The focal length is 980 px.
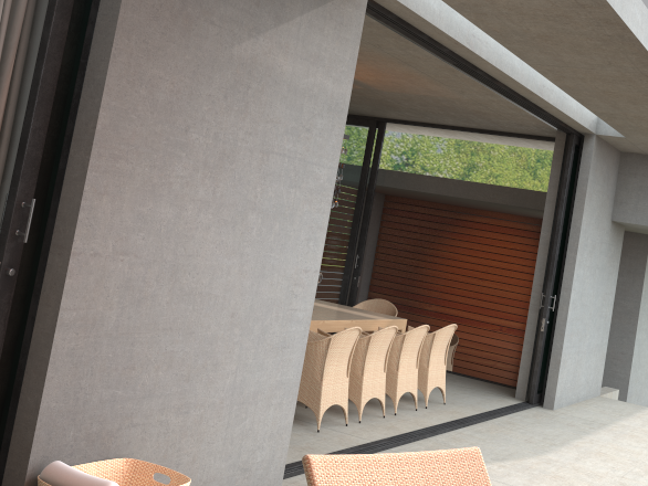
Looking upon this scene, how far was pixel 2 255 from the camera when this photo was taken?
4236 mm

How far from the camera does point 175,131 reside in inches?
186

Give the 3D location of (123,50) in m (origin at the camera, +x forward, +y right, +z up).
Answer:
(4.33, -0.89, 0.86)

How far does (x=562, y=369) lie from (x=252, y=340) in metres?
6.83

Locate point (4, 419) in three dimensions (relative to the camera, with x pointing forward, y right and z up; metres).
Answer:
(4.45, -1.39, -0.76)

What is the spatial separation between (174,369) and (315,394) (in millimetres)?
3204

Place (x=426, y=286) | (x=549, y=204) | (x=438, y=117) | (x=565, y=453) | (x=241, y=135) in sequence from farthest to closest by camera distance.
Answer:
(x=426, y=286) > (x=438, y=117) > (x=549, y=204) > (x=565, y=453) > (x=241, y=135)

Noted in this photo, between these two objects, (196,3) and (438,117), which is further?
(438,117)

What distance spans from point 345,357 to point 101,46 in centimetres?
463

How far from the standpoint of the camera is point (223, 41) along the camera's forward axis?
4.94 m

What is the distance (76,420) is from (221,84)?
5.77ft

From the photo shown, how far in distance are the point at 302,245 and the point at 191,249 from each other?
1.09 metres

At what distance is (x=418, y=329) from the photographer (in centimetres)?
949

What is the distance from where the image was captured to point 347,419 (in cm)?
883

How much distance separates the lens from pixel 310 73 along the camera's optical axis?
5.71 m

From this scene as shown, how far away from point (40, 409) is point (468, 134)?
33.8 feet

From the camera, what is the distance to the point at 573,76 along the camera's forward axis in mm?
8097

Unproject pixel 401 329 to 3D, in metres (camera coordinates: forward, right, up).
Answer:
(10.94, 0.87, -0.95)

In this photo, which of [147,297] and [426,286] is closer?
[147,297]

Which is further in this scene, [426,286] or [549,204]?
[426,286]

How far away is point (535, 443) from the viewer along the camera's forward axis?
9.34 m

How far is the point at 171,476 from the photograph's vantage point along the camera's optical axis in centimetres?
473

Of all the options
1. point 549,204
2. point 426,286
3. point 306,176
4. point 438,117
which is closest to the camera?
point 306,176
